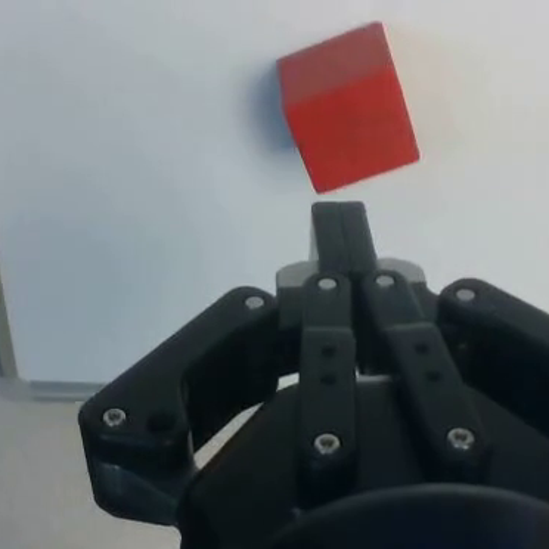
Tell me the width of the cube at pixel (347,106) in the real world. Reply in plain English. Close to 4.9 cm.
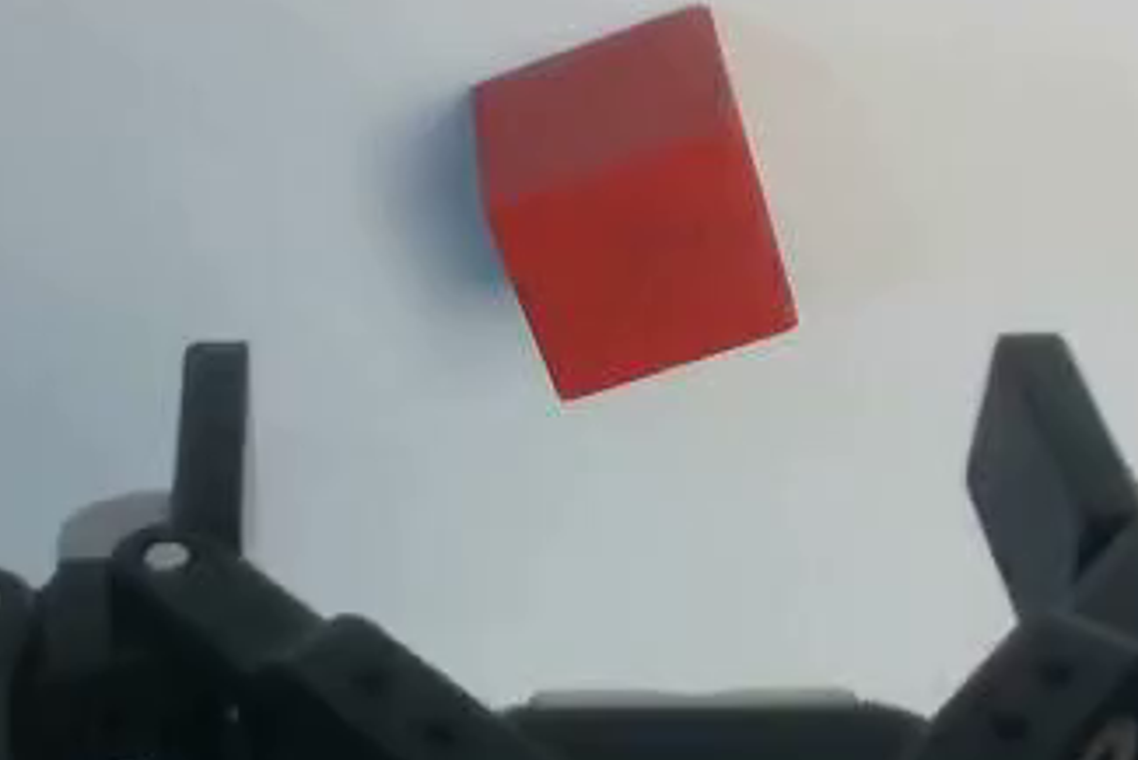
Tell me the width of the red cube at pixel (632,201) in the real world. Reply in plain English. Close to 4.9 cm.
